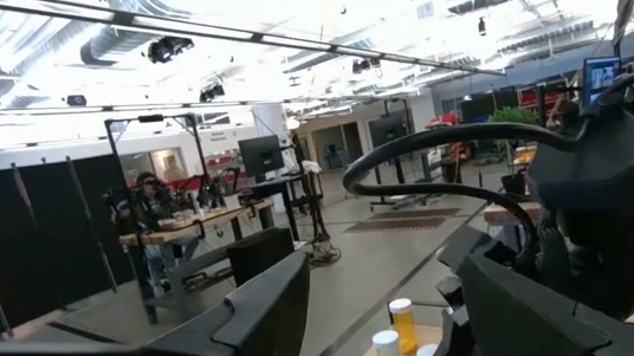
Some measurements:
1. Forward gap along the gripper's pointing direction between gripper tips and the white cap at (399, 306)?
about 11.2 in
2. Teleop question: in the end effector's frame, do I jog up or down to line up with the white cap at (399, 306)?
down
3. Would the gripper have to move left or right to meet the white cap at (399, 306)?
right
